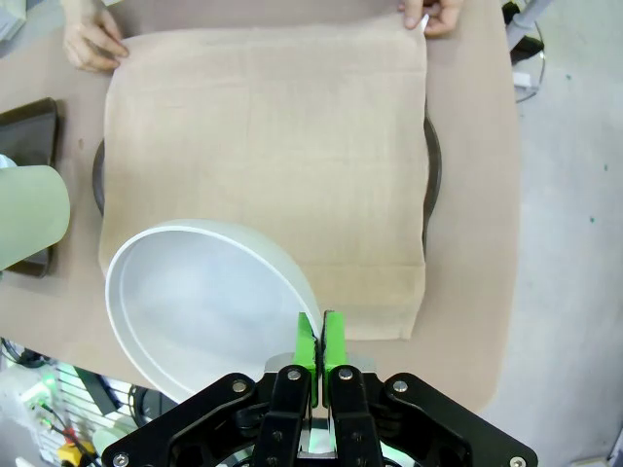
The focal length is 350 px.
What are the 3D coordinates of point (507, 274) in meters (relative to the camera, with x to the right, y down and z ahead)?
(0.221, 0.039, 0.367)

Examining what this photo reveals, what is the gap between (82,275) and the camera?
0.447m

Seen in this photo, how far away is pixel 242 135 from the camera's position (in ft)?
1.275

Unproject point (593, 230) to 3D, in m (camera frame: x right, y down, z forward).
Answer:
(1.168, -0.045, 1.170)

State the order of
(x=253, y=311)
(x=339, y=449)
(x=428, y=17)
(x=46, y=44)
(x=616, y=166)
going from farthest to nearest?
(x=616, y=166)
(x=46, y=44)
(x=428, y=17)
(x=253, y=311)
(x=339, y=449)

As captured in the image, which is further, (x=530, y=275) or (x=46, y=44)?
(x=530, y=275)

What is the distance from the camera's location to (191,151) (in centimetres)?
39.8

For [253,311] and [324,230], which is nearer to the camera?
[253,311]

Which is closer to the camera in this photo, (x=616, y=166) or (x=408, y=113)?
(x=408, y=113)

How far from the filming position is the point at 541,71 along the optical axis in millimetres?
1154

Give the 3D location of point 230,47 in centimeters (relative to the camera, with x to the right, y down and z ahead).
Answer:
(-10.4, -23.4, 37.5)

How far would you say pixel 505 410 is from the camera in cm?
127.9

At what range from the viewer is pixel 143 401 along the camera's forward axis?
0.602m

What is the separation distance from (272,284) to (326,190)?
0.757 feet

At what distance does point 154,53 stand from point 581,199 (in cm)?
153.2

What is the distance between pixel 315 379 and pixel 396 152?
0.300 meters

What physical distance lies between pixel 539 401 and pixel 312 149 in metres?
1.567

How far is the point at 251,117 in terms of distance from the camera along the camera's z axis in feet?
1.263

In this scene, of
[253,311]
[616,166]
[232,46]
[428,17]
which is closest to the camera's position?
[253,311]

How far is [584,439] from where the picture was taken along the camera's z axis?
1.218m

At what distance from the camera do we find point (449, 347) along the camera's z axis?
0.383 metres

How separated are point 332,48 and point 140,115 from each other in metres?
0.254

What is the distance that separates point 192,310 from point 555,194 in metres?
1.463
